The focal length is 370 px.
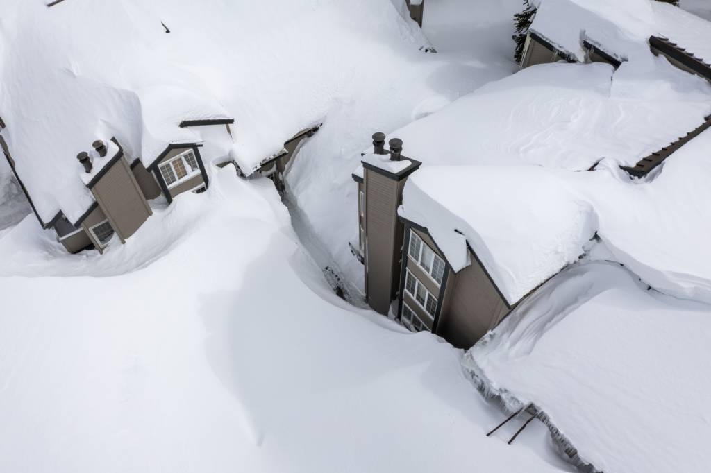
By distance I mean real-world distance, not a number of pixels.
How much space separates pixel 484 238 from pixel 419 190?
6.37 feet

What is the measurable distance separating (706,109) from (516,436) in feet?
36.6

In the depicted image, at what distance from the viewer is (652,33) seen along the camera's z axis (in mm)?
13578

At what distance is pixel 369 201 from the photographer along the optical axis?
1122 cm

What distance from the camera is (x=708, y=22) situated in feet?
50.0

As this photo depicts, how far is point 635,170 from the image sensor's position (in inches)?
371

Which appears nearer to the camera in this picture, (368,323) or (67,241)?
(368,323)

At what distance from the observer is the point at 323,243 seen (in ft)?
57.1

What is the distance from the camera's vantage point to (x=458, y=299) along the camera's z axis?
10562 millimetres

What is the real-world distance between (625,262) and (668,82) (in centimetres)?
859

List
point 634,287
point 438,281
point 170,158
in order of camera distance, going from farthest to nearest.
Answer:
1. point 170,158
2. point 438,281
3. point 634,287

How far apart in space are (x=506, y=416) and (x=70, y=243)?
19.6 metres

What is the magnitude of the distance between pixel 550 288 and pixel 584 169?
344 cm

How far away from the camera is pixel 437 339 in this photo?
1089cm

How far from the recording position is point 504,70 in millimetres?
21422

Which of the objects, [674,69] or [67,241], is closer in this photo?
[674,69]

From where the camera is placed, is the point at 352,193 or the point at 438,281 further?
the point at 352,193

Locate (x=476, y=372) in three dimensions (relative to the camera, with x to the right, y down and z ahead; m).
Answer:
(2.87, 3.23, 8.81)

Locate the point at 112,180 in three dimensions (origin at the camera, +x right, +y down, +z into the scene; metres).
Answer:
(-10.09, -2.32, 15.42)

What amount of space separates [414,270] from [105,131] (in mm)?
14684

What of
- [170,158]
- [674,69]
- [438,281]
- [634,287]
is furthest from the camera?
[170,158]

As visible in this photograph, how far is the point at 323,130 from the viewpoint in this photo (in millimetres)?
19641

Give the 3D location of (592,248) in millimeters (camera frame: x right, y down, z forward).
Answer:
(5466, 280, 8578)
